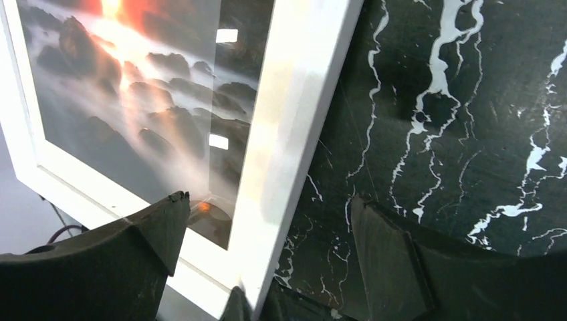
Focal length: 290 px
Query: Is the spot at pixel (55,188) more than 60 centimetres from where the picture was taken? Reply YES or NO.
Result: NO.
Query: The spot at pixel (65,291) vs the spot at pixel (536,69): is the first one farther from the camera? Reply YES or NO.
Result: NO.
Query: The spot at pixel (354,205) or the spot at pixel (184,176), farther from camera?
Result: The spot at pixel (184,176).
